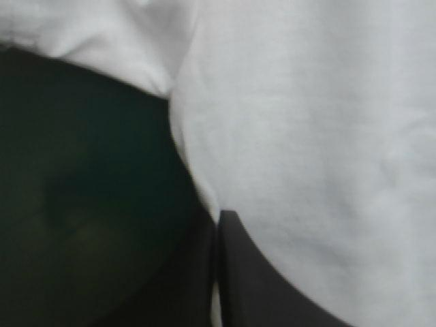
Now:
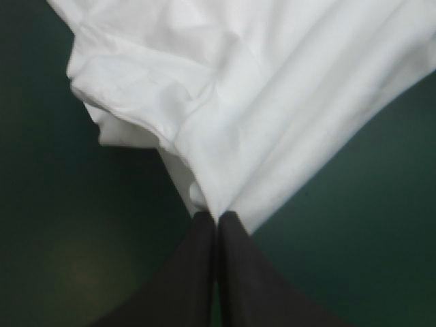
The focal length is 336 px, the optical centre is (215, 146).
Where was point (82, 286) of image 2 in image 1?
out of view
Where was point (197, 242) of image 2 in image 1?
on the gripper
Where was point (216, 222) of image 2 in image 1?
on the gripper
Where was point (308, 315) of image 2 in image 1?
on the gripper
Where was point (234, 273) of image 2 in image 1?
on the gripper
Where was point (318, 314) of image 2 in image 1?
on the gripper
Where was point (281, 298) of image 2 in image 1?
on the gripper
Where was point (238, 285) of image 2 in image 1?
on the gripper
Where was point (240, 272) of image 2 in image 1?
on the gripper
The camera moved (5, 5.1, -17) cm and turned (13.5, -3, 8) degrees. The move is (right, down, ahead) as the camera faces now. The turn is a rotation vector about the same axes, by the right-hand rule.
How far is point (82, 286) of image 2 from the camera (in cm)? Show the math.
Same point in image 1: out of view, so can't triangulate
Depth ≈ 26.7 cm
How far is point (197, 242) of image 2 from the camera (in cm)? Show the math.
Same point in image 1: it moves with the camera, so can't triangulate
Depth ≈ 9.3 cm
